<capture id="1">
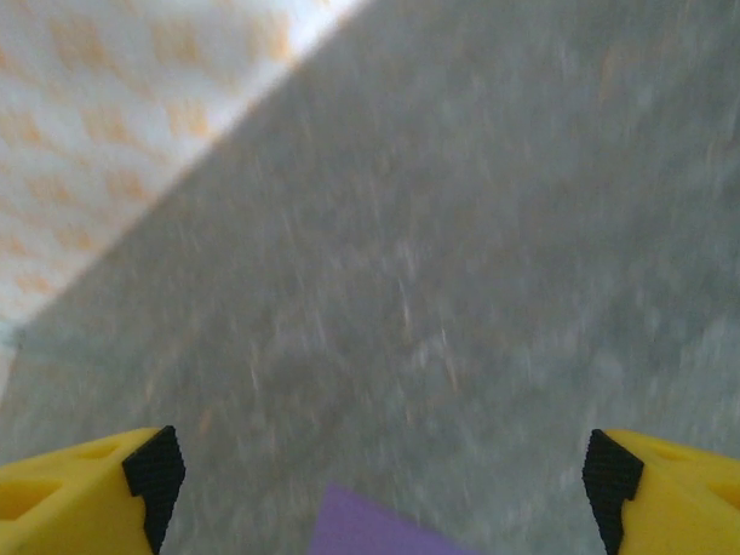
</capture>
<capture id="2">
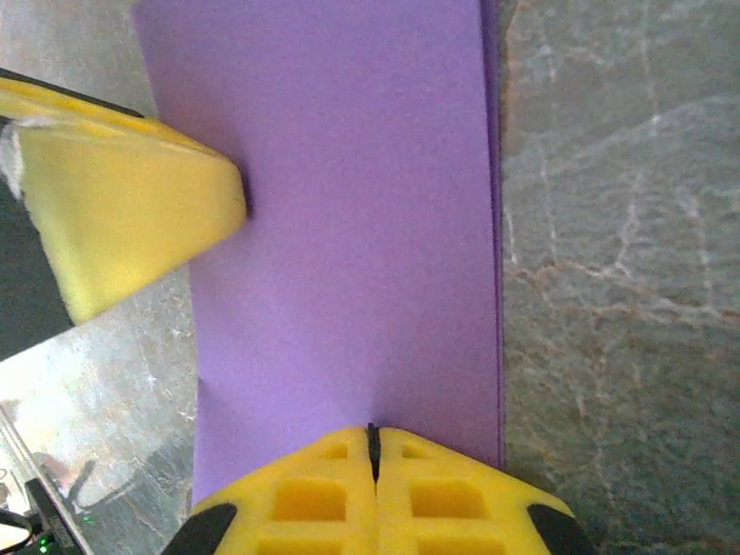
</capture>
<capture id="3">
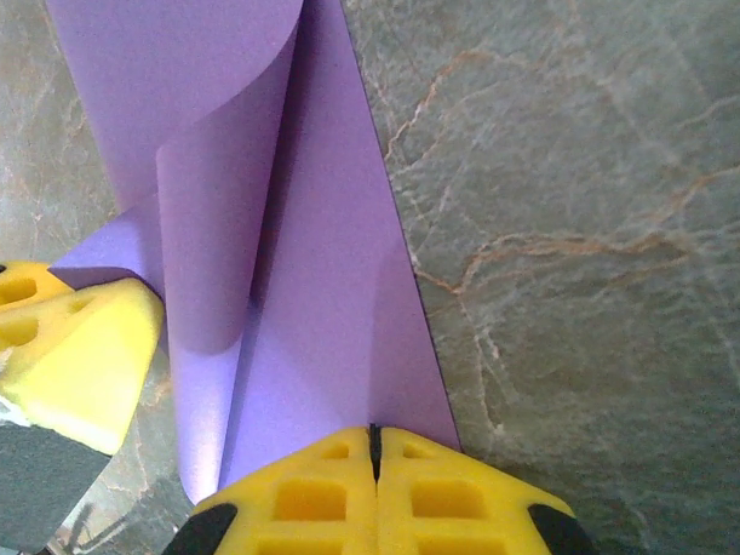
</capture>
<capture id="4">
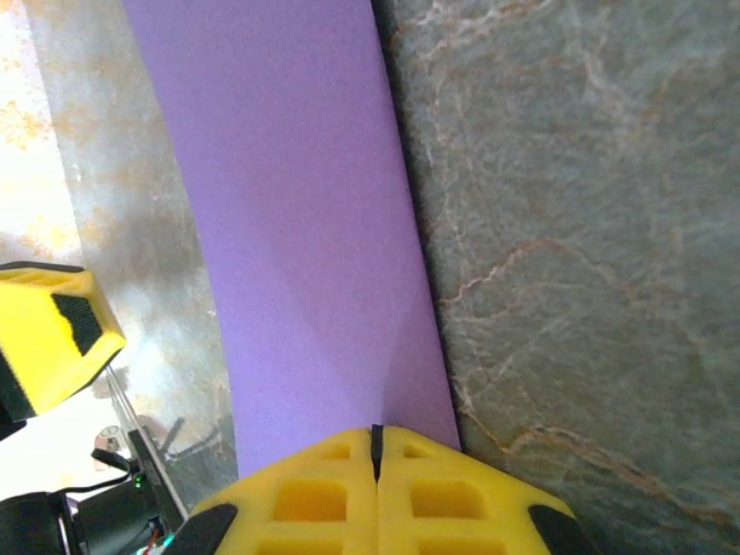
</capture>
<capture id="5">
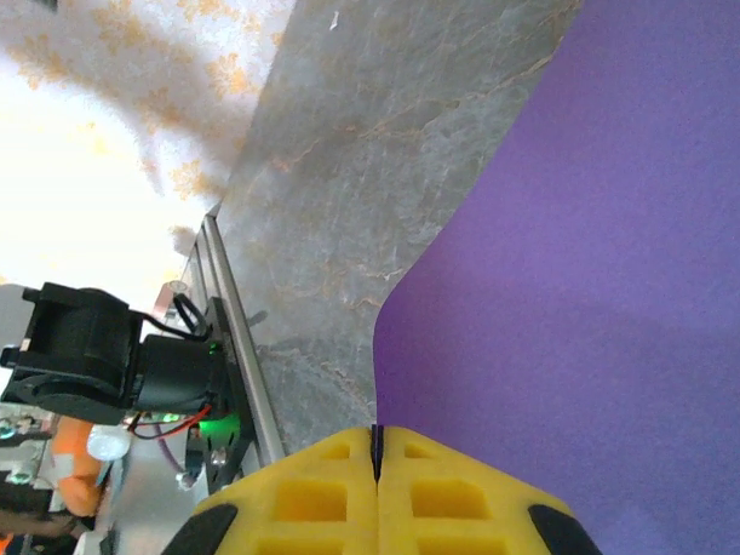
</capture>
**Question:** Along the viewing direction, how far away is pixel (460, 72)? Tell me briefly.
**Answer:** Estimated at 22.1 centimetres.

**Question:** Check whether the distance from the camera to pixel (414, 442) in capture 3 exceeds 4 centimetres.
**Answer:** Yes.

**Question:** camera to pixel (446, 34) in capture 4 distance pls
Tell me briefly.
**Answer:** 6.4 centimetres or so.

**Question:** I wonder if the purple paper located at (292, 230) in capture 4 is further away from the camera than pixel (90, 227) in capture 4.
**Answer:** No.

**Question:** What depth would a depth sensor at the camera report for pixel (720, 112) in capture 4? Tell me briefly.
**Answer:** The camera is 4.1 centimetres from pixel (720, 112) in capture 4.

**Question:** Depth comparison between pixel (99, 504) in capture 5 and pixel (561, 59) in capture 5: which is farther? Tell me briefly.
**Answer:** Pixel (99, 504) in capture 5 is further away.

